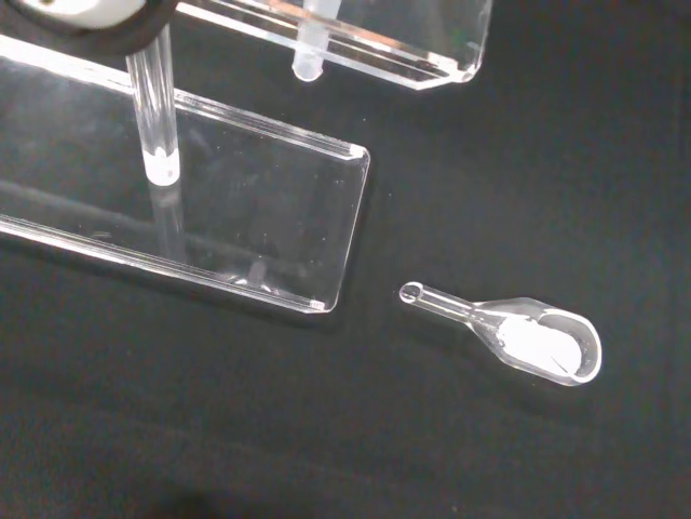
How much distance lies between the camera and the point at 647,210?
386 mm

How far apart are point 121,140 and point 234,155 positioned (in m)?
0.055

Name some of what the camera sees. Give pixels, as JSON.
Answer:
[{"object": "clear scoop", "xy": [518, 335]}]

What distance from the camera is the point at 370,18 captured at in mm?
163

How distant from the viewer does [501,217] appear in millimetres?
364

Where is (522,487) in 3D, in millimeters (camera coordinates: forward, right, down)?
(319, 83, 109)

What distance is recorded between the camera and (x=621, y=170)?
0.391 m

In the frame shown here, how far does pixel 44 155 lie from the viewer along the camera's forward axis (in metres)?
0.319

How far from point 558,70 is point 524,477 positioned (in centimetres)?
24.0

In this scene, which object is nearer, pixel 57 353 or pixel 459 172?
pixel 57 353

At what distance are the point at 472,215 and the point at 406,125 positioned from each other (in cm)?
6.3

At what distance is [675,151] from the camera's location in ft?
1.328

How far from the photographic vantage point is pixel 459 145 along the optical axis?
14.68 inches

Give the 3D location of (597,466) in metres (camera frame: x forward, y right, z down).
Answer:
(0.330, 0.123, 0.102)

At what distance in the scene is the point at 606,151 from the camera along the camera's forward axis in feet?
1.291

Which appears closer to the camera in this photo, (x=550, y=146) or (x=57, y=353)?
(x=57, y=353)

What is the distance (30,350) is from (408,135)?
21.8cm

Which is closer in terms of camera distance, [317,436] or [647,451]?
[317,436]
